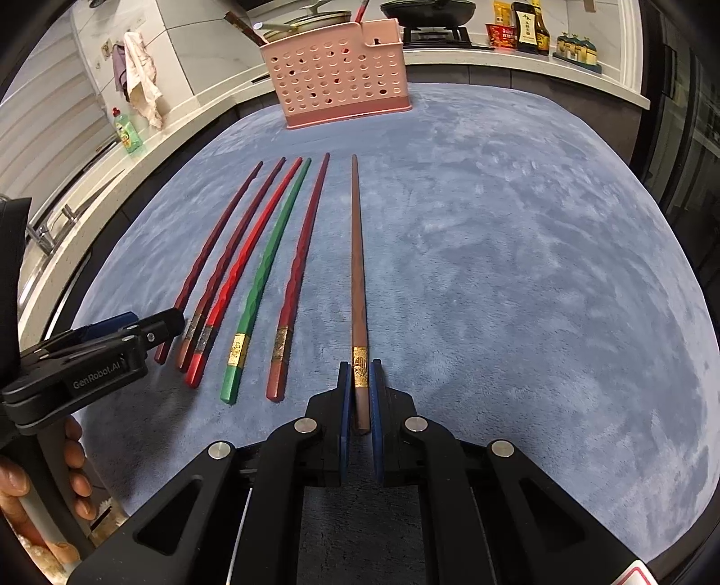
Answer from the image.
viewer distance to the point at x=331, y=369: 132 mm
viewer distance to the holder @ x=338, y=76: 274 mm
viewer distance to the brown chopstick @ x=357, y=269: 161 mm
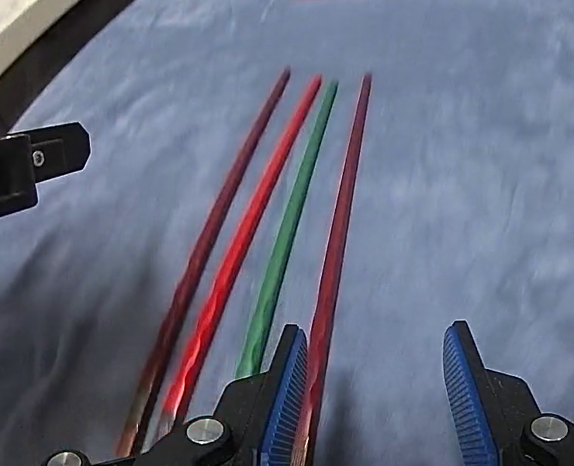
viewer distance to the point at x=485, y=429: 77 mm
viewer distance to the point at x=363, y=344: 173 mm
viewer distance to the point at x=96, y=8: 577 mm
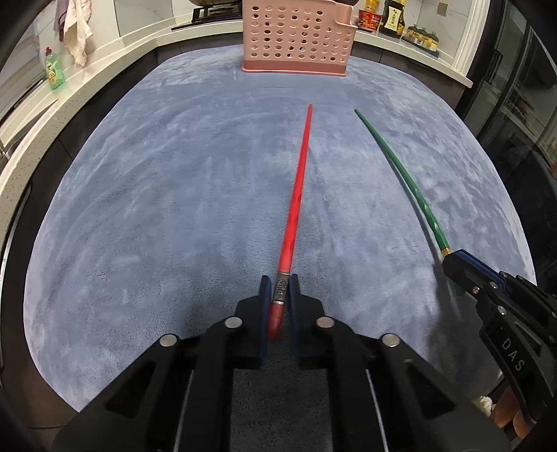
viewer distance to the red chopstick @ x=297, y=194: 157 mm
viewer distance to the blue-grey mat @ x=157, y=209: 144 mm
viewer distance to the green chopstick @ x=401, y=166: 182 mm
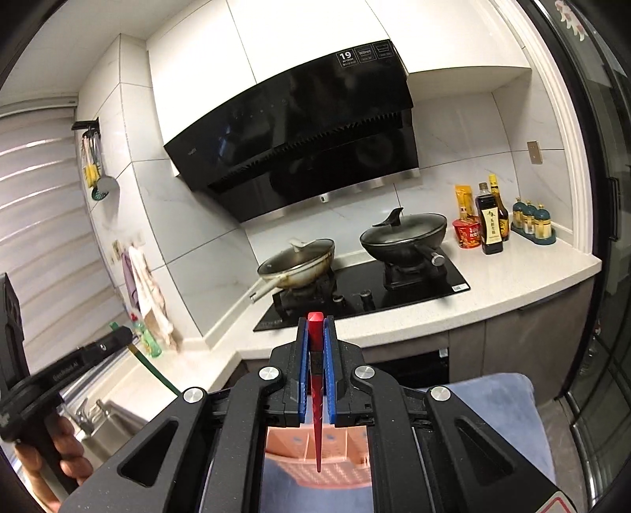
viewer distance to the point at x=216, y=125: 694 mm
viewer distance to the point at x=344, y=333: 678 mm
viewer distance to the point at x=418, y=334: 603 mm
